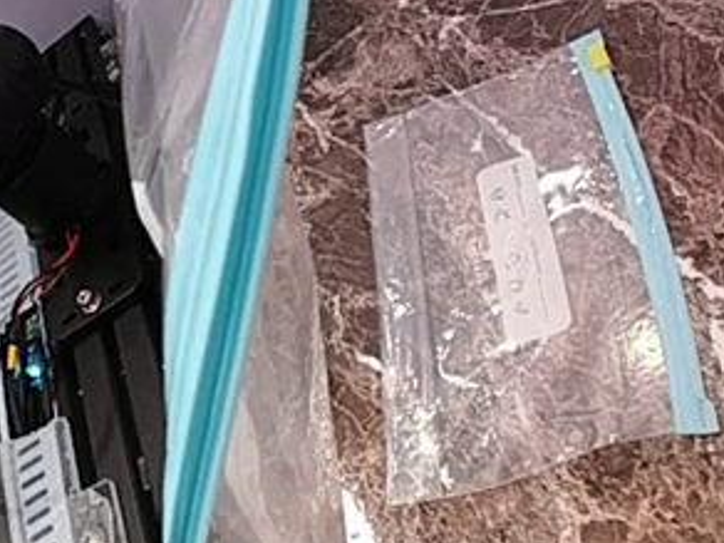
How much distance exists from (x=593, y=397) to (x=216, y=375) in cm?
24.9

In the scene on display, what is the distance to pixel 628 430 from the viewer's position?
0.300 metres

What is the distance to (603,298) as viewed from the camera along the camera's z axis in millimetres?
332

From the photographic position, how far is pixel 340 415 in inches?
14.24

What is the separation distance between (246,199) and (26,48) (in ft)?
1.283

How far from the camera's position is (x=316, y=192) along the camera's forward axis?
17.05 inches

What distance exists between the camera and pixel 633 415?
301 mm

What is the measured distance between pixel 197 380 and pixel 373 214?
0.320 metres

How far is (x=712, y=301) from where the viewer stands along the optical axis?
310mm

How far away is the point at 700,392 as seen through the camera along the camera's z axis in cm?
29.3

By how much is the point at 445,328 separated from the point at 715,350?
113 millimetres

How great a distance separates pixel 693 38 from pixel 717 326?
14.2 cm

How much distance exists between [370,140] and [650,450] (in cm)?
21.2

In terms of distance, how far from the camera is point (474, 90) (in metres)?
0.415

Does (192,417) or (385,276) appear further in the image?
(385,276)

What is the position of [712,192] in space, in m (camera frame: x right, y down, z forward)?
(0.145, -0.029, 0.330)

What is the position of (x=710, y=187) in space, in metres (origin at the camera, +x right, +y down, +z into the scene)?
(0.145, -0.031, 0.332)

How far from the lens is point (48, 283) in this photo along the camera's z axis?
47.8cm

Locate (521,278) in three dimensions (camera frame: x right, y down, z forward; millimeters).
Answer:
(67, 4, 353)

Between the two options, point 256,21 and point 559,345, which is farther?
point 559,345

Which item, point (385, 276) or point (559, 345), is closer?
point (559, 345)

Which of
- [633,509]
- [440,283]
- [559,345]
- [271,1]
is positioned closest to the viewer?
[271,1]

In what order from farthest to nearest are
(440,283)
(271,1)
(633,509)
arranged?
(440,283), (633,509), (271,1)
